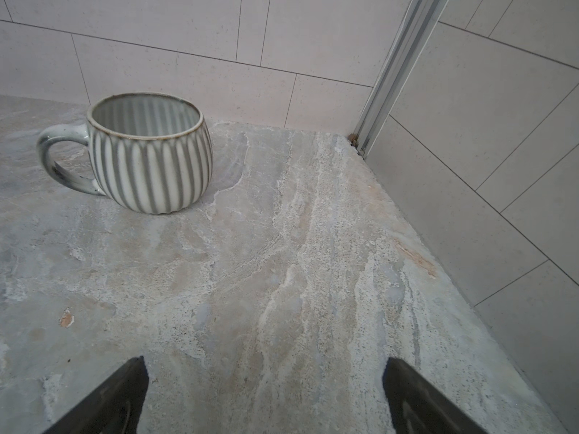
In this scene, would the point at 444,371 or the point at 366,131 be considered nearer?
the point at 444,371

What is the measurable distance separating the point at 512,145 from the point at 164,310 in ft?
1.246

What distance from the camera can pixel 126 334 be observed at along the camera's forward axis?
146 mm

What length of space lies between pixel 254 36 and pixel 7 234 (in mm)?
361

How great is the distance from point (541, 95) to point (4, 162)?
0.535 m

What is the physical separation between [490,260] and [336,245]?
0.626 feet

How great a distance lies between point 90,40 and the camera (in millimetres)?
308

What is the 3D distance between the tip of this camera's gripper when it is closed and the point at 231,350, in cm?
8.1

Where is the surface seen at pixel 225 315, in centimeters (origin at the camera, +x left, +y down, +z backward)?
(4.9, 7.0, -17.6)

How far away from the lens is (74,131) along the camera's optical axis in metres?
0.166

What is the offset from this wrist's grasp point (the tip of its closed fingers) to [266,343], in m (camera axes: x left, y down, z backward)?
(0.005, 0.029, -0.080)

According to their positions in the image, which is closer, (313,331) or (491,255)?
(313,331)

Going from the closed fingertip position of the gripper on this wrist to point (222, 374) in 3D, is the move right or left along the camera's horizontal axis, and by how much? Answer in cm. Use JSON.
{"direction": "left", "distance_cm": 3.2}

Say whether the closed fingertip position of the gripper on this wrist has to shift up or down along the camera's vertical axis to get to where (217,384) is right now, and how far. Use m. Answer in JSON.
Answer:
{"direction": "down", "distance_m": 0.042}

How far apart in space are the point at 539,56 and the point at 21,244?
0.497 m

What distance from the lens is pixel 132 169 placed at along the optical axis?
172 mm

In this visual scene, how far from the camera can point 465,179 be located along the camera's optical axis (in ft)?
1.120

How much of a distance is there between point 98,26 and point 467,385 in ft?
1.731

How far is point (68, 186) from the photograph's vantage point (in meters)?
0.180

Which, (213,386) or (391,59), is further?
(391,59)

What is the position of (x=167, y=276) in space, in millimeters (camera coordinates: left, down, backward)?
(99, 45, -183)

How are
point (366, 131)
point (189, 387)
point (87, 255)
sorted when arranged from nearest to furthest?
point (189, 387) < point (87, 255) < point (366, 131)

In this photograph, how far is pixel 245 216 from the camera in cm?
25.4

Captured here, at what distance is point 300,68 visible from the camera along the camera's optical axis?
0.406m

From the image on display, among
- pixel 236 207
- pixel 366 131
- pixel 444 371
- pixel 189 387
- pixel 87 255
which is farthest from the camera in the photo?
pixel 366 131

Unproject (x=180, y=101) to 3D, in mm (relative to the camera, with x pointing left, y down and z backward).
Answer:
(104, -100, -225)

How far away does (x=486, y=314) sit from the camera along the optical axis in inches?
12.21
